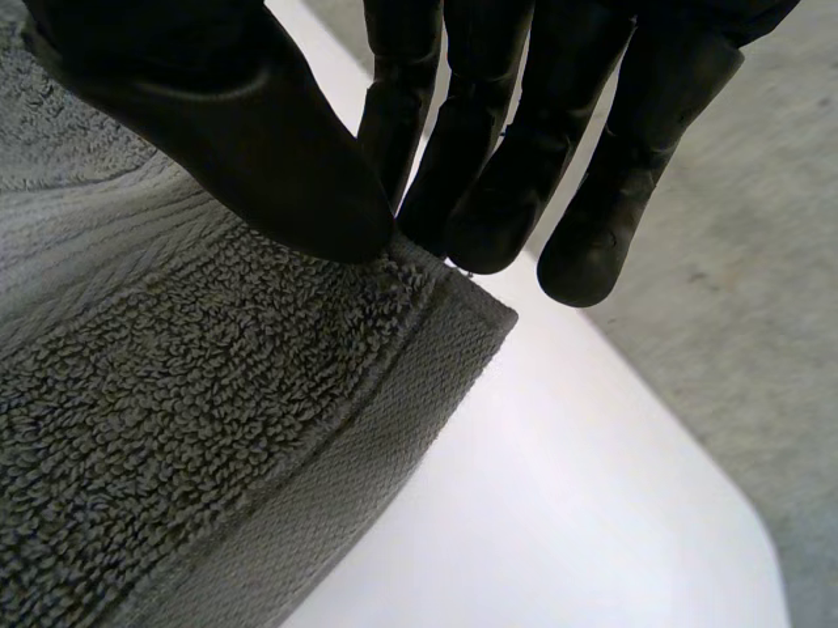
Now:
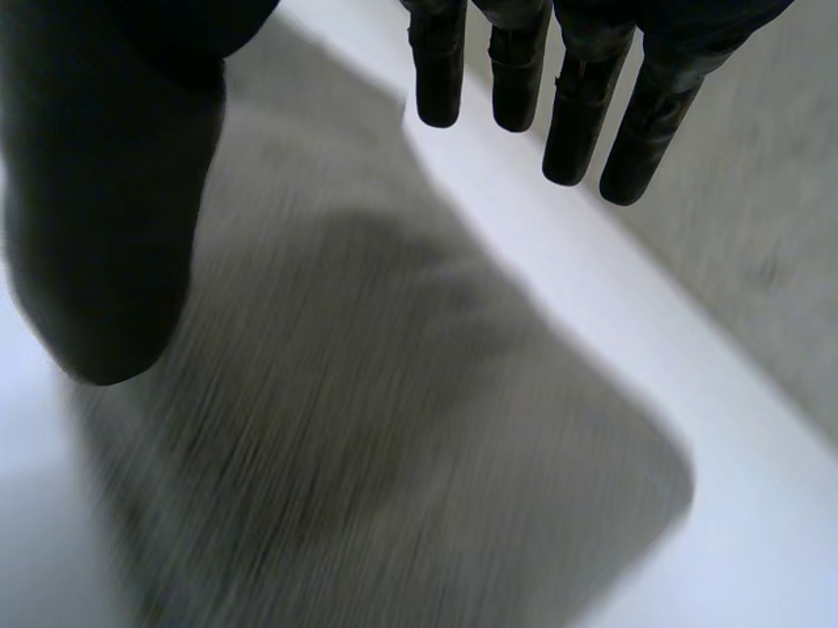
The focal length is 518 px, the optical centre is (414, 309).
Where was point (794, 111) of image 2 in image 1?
out of view
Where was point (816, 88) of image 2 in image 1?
out of view
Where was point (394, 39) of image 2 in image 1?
out of view
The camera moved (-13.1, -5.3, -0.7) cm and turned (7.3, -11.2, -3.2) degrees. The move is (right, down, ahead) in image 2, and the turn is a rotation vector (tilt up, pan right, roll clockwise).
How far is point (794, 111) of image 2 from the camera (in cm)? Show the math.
Match in image 1: out of view, so can't triangulate
Estimated depth ≈ 48.4 cm
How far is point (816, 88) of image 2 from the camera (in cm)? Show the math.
Match in image 1: out of view, so can't triangulate
Estimated depth ≈ 47.2 cm
